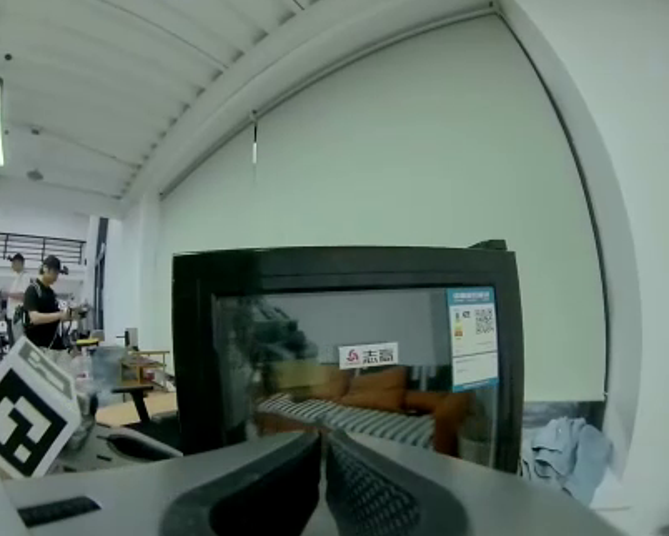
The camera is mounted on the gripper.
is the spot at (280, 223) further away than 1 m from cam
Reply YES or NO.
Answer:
YES
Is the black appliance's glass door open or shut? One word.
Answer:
Shut
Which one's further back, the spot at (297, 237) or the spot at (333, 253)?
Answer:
spot at (297, 237)
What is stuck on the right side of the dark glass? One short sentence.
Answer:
A blue and white label with a QR code is stuck on the right side of the glass.
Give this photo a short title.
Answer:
Gripper facing a glass-fronted appliance
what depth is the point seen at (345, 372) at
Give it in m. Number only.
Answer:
0.23
